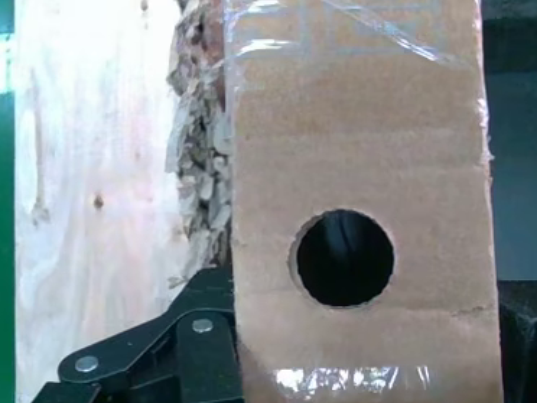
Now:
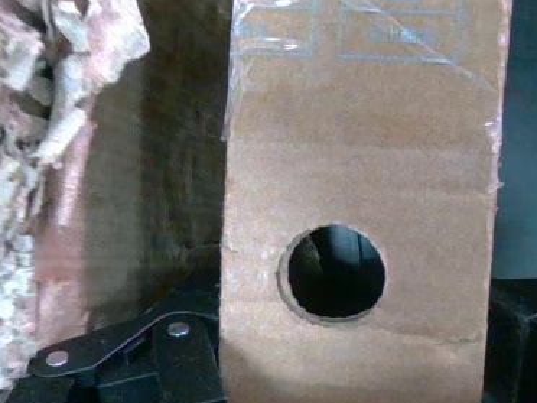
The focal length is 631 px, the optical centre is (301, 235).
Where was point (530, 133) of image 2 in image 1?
hidden
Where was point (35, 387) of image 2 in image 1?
on the gripper
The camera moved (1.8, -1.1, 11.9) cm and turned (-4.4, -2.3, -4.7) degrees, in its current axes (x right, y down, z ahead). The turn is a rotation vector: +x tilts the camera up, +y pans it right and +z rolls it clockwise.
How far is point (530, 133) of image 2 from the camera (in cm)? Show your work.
In image 1: hidden, so can't triangulate
Depth by eye ≈ 30.6 cm
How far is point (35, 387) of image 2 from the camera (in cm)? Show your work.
In image 1: it moves with the camera, so can't triangulate
Depth by eye ≈ 10.6 cm
